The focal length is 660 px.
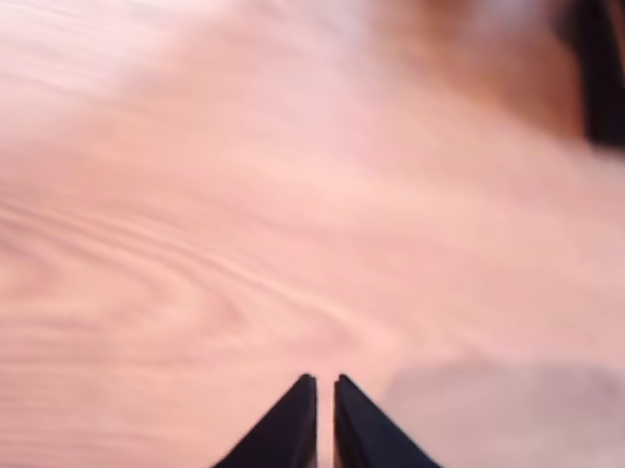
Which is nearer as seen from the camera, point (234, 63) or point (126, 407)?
point (126, 407)

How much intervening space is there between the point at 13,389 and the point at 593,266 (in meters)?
0.220

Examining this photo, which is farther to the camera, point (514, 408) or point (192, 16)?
point (192, 16)

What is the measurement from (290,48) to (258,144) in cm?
5.6

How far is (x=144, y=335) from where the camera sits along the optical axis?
230 millimetres

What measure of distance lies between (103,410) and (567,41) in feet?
0.891

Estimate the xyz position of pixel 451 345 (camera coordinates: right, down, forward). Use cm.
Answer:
(5.1, 4.1, 24.4)

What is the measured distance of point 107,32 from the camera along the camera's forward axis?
0.967 ft

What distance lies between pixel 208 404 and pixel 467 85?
0.612 feet

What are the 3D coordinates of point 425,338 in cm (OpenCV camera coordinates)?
(4.1, 3.9, 24.4)

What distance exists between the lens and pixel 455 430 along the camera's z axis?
228 mm

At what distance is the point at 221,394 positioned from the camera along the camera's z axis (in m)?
0.224

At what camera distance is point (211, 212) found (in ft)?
0.845

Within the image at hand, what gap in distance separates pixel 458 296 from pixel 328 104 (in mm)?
102

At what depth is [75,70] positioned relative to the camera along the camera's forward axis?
0.927ft

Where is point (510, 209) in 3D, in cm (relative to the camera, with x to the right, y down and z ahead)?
(8.2, -1.0, 27.8)

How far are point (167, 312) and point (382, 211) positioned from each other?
9.4 centimetres

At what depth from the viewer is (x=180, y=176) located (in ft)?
0.866

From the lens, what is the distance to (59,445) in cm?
20.9

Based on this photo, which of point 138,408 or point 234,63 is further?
point 234,63

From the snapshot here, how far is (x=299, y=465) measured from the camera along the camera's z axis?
0.097 metres
